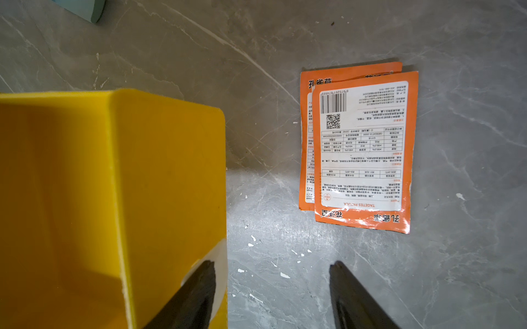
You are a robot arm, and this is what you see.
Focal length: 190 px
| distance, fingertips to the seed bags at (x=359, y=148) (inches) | 7.3 |
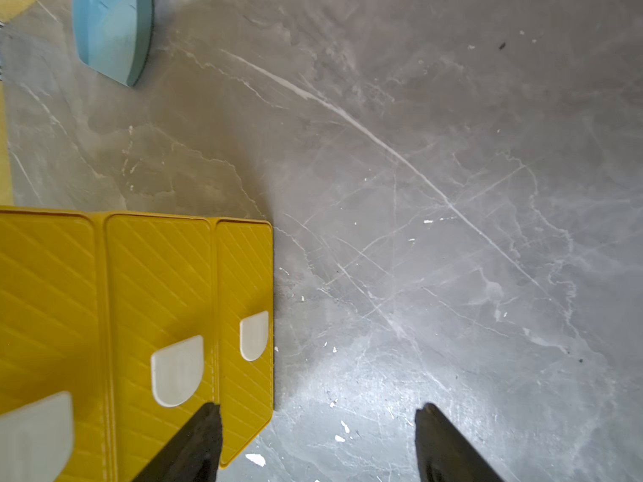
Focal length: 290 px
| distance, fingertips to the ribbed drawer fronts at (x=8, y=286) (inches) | 5.3 |
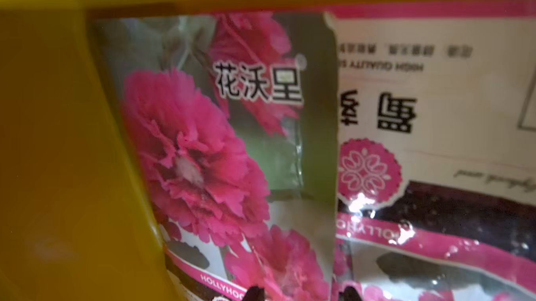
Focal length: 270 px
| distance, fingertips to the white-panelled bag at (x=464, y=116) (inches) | 3.0 |
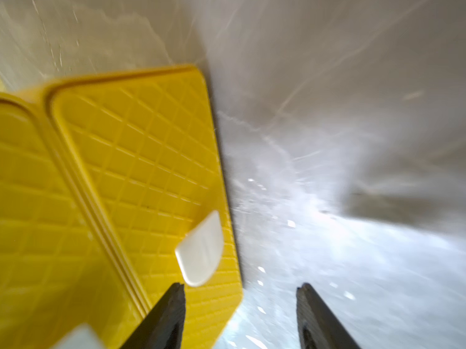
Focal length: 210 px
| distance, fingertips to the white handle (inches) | 1.5 |
